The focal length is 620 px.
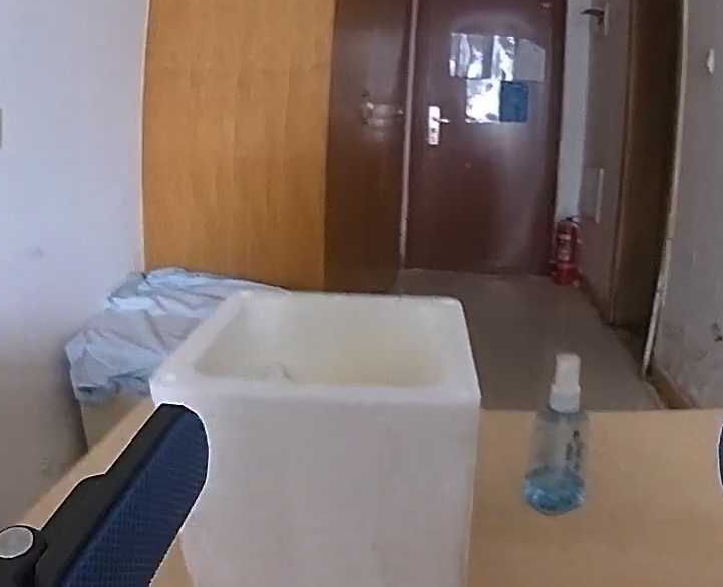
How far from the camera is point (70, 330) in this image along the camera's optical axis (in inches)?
58.32

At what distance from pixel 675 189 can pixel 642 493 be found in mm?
2069

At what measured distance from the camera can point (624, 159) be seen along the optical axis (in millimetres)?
2908

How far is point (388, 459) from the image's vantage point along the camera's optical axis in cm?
30.7

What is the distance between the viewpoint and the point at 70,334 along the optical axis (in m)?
1.483

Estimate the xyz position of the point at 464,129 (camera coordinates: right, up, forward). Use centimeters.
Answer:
(68.2, 109.4, 400.4)

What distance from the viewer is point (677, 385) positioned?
2.120 m

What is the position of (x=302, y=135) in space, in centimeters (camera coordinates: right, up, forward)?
(-17.3, 43.6, 169.6)

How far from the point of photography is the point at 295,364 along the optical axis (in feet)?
1.539

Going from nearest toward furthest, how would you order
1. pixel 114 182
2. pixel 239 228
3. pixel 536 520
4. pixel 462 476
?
1. pixel 462 476
2. pixel 536 520
3. pixel 114 182
4. pixel 239 228

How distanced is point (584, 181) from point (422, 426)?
3.879 m

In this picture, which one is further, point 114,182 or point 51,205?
point 114,182

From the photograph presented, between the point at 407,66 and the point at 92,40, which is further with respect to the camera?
the point at 407,66

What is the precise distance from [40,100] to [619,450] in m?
1.354

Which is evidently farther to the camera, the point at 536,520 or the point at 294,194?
the point at 294,194

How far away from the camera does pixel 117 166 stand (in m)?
1.646

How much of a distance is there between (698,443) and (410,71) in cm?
378.9

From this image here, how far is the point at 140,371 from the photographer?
138.0 centimetres

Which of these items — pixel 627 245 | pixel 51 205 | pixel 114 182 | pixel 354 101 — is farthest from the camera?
pixel 627 245

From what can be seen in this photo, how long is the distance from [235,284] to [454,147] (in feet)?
8.780

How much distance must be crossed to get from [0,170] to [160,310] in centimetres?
61.9

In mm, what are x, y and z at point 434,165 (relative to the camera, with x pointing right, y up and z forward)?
(489, 866, 4099)

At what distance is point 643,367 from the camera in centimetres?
251.2
